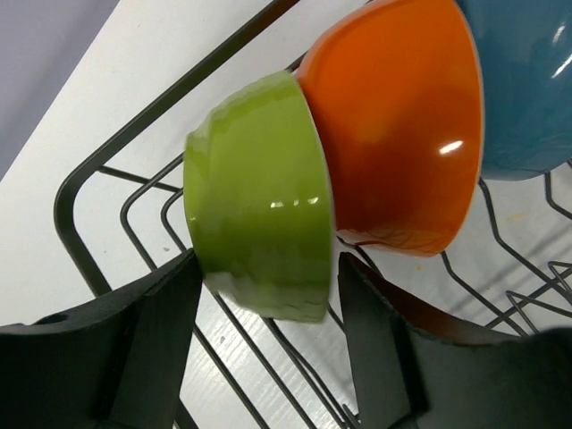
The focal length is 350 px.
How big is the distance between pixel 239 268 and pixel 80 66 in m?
0.25

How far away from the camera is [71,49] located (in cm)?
27.1

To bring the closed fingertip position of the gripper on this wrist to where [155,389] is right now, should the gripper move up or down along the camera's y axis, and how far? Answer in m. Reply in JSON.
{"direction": "down", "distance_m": 0.030}

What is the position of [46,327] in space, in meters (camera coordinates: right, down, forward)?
(-0.045, 0.021, 0.065)

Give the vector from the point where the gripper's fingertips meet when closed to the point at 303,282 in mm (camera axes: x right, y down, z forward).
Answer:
(12, 5, -28)

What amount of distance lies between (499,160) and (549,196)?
0.12 metres

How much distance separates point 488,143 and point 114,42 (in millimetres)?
270

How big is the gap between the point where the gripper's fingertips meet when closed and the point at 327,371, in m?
0.13

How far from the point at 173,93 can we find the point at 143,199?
14.0cm

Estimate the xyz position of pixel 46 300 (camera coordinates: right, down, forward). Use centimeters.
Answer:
(-18.8, 6.6, 27.4)

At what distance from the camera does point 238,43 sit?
14.0 centimetres

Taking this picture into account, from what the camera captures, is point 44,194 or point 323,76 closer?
point 323,76

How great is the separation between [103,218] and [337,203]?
0.21 meters

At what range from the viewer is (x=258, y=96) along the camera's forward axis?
4.98 inches

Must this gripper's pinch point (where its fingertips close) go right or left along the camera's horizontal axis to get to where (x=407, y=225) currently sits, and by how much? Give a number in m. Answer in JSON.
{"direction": "right", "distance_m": 0.051}

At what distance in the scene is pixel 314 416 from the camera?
0.792ft

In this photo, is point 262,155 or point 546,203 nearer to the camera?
point 262,155

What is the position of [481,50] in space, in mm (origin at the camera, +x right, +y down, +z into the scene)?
(68, -57, 120)

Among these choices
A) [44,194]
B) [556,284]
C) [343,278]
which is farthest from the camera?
[44,194]

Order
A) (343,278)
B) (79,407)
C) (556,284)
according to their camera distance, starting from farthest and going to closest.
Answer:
(556,284)
(343,278)
(79,407)

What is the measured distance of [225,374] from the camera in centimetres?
25.1

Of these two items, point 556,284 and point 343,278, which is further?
point 556,284

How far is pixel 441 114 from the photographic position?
0.11 m

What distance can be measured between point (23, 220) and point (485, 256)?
0.35 m

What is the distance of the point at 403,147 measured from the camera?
0.12 metres

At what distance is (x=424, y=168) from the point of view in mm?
116

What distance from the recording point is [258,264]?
0.12m
